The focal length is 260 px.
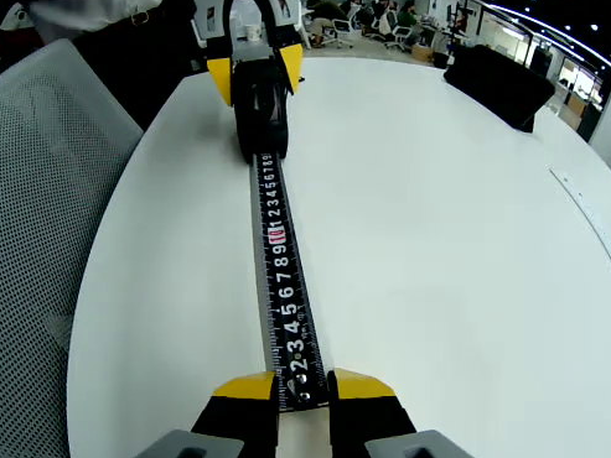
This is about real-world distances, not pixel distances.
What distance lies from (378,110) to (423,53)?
13.961 ft

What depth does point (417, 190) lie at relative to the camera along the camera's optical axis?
0.21m

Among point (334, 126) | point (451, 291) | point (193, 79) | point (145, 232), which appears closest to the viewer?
point (451, 291)

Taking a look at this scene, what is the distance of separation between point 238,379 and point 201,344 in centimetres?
5.3

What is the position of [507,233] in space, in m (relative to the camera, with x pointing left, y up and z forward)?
(-0.178, 0.000, 0.182)

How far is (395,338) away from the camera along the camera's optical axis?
0.429 feet

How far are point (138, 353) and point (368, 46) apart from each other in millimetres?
4712

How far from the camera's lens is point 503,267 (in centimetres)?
16.0

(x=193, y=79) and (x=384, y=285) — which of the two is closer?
(x=384, y=285)

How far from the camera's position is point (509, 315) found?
135 millimetres

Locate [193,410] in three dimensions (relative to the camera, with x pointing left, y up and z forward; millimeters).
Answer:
(57, -93, 103)

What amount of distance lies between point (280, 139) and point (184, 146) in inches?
4.86

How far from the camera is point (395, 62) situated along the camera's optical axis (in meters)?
0.53

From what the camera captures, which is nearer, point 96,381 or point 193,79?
point 96,381

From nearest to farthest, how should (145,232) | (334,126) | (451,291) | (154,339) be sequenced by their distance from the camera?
(154,339), (451,291), (145,232), (334,126)

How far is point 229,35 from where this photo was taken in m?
0.18

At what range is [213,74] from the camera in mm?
192

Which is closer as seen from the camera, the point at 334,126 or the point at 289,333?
the point at 289,333

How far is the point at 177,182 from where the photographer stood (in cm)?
21.8

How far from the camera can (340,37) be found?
3.35 m

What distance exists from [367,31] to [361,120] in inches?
189.19

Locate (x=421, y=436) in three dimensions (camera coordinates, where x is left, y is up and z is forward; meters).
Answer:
(-0.034, -0.058, 0.052)

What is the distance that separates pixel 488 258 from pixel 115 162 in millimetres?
410
